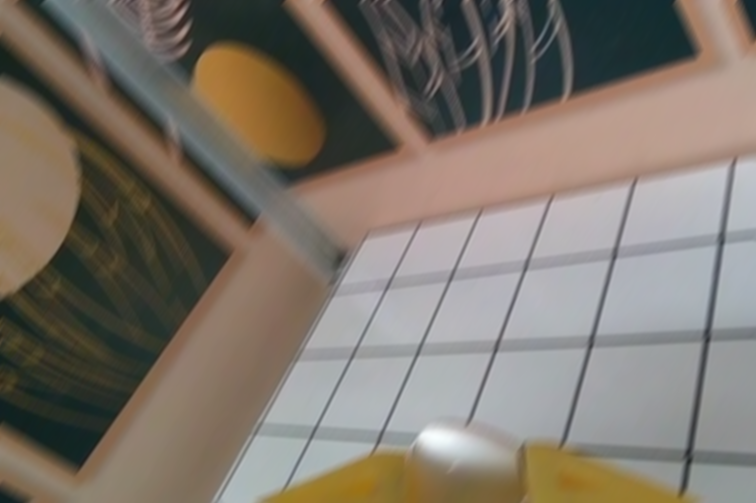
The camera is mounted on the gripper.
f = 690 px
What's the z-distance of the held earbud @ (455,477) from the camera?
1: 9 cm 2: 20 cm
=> 1
